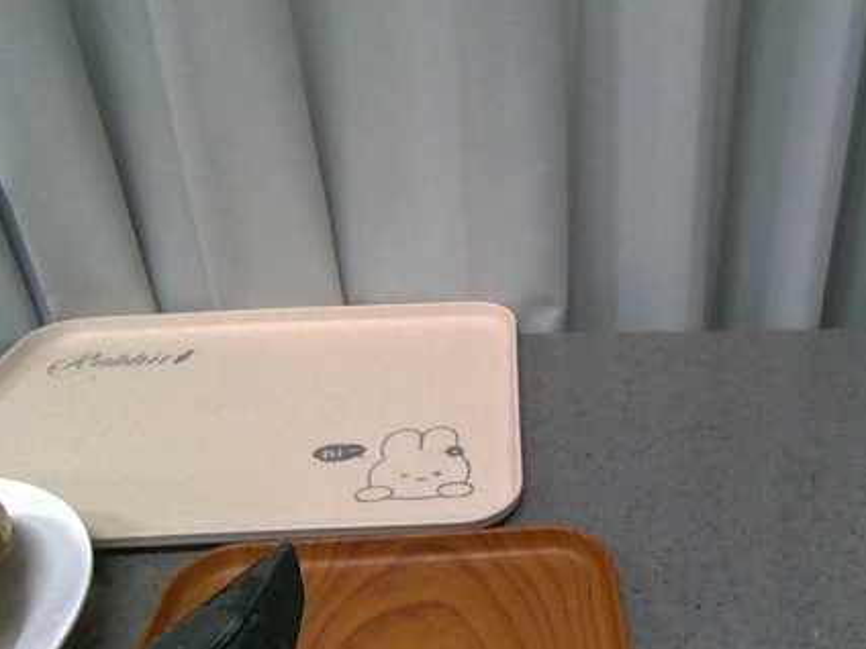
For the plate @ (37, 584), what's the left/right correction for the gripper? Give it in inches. left: 10.3 in
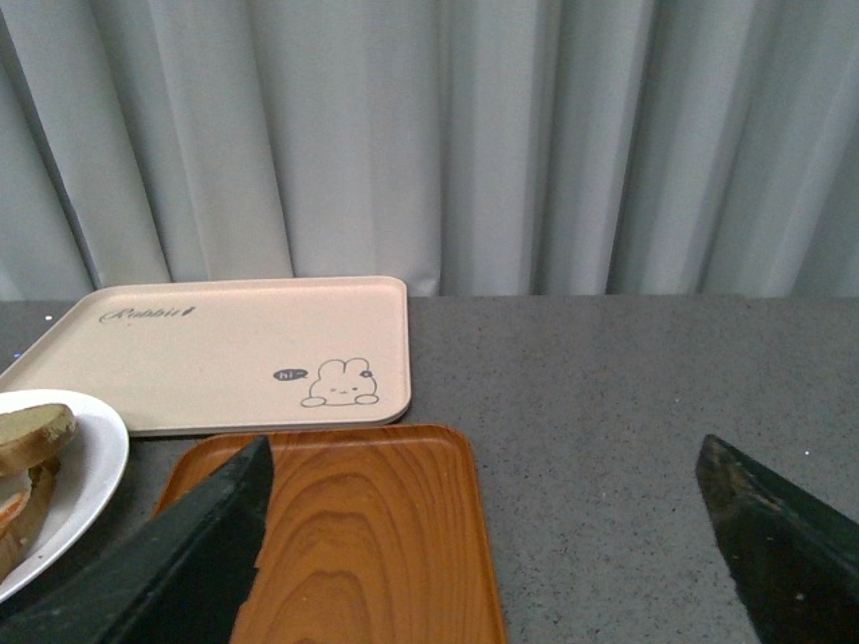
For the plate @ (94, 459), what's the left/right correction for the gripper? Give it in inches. left: 10.2 in
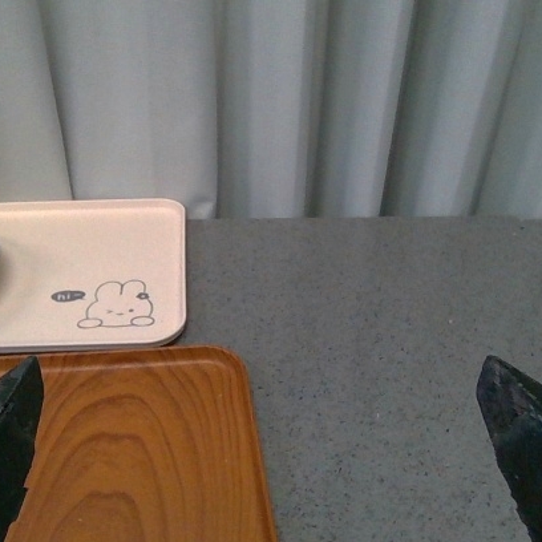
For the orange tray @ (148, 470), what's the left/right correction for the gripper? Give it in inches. left: 1.8 in
